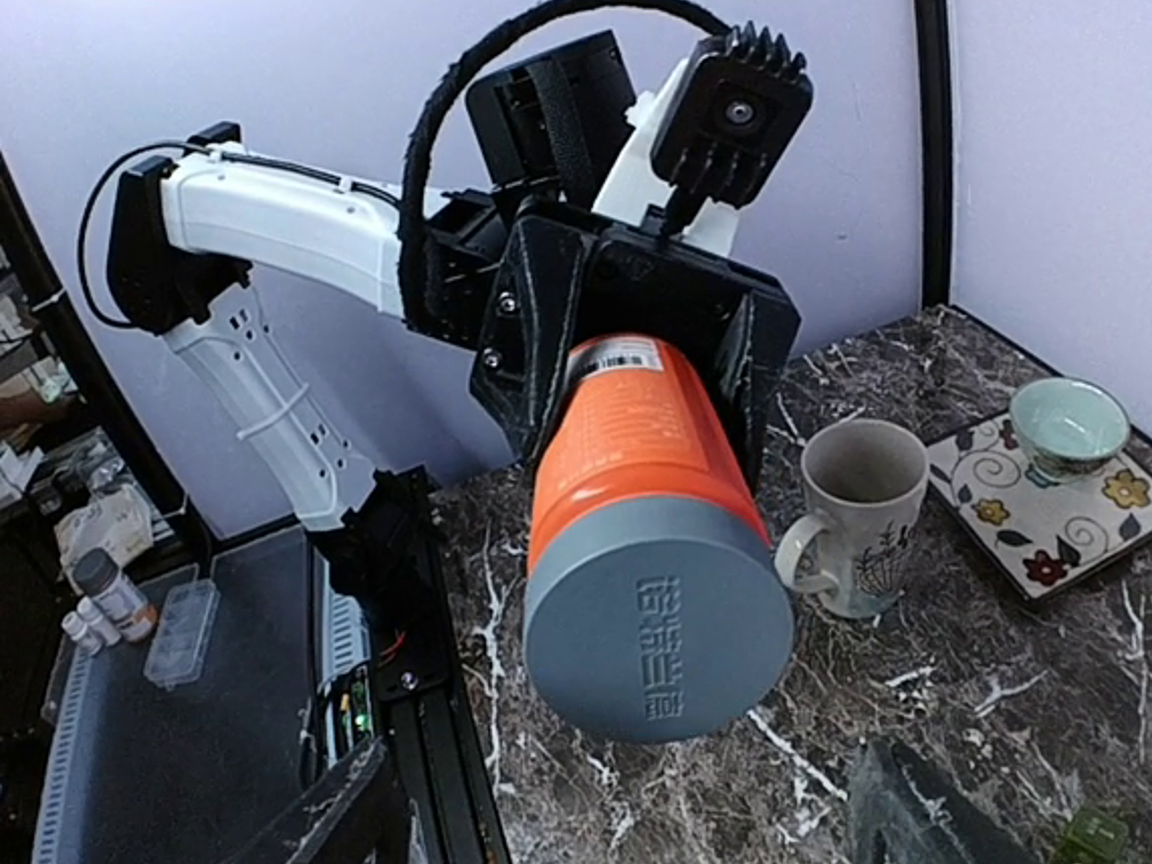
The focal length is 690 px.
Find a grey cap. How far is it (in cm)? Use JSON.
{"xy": [656, 602], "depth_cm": 11.8}
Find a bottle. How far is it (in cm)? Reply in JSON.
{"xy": [95, 572], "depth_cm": 57.4}
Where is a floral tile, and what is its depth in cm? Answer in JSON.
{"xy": [1052, 531], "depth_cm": 52.0}
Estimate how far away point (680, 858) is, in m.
0.39
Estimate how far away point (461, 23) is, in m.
0.55
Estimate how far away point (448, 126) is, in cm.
59.6
